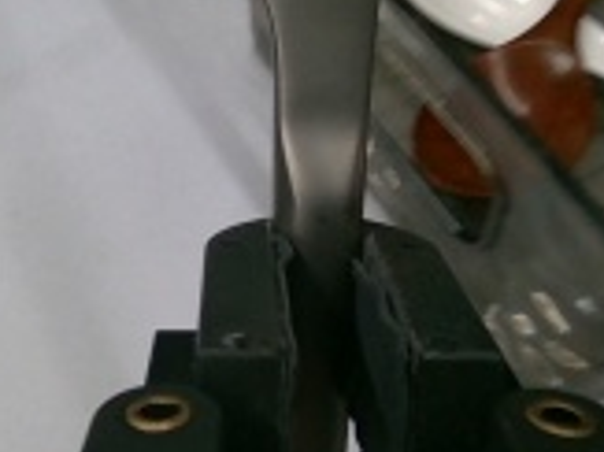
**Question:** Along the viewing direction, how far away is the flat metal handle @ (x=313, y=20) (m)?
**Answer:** 0.089 m

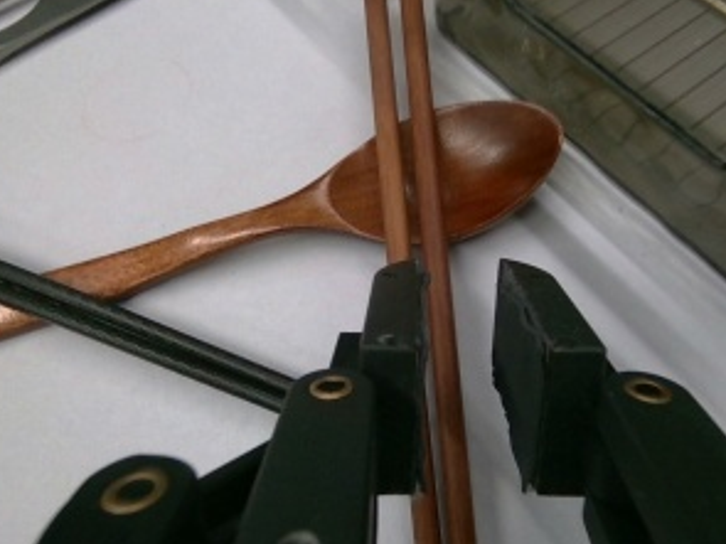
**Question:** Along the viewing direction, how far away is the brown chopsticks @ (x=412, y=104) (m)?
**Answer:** 0.151 m

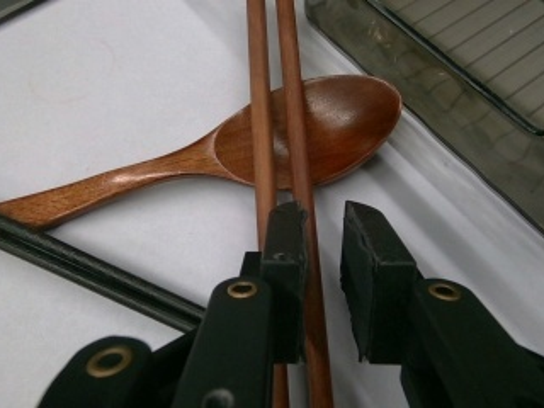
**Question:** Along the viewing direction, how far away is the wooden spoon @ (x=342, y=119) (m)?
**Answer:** 0.129 m

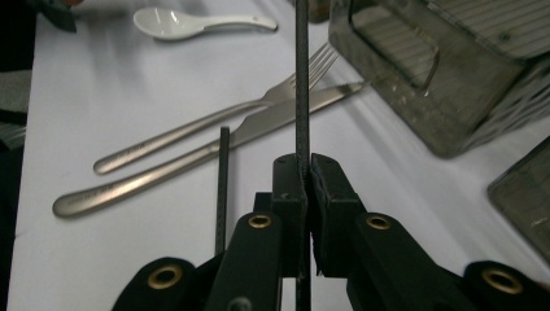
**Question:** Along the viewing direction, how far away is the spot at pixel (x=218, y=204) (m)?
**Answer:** 0.173 m

